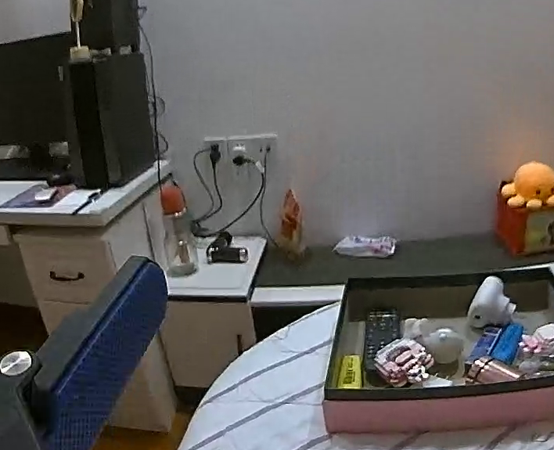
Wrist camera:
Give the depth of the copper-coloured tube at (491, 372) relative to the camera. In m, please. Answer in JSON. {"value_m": 0.429}
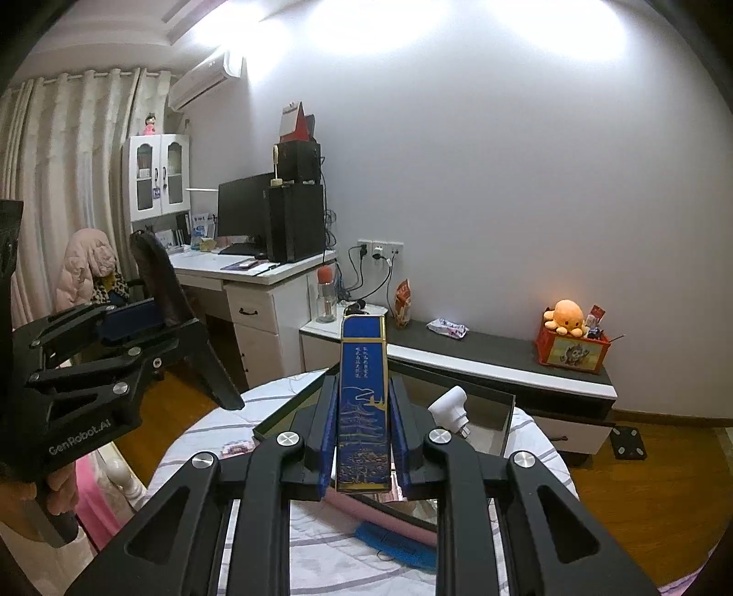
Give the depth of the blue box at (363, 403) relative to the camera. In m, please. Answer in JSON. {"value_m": 0.099}
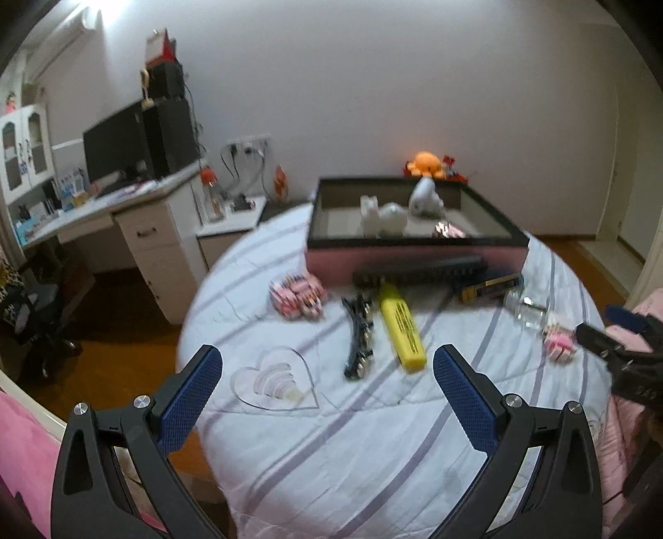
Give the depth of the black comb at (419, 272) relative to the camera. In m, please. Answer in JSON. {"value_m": 0.253}
